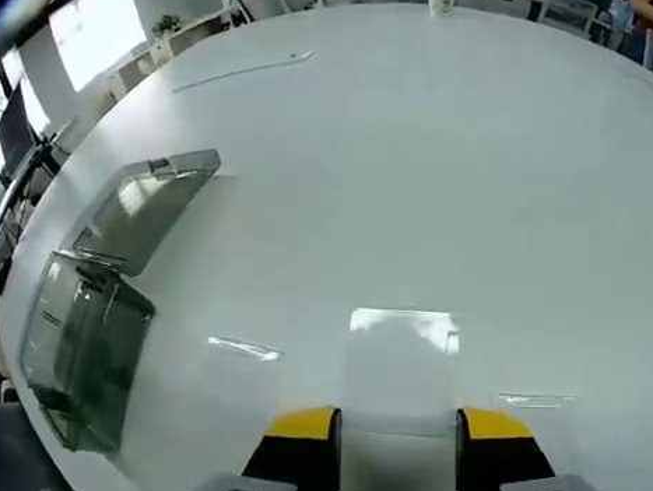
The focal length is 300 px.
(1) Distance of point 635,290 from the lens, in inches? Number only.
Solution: 4.2
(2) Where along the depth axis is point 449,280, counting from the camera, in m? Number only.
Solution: 0.143
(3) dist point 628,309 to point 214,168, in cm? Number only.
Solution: 30.6
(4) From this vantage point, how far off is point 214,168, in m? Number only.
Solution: 0.219
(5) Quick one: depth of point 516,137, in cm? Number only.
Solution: 20.1
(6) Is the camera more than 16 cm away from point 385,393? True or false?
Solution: false
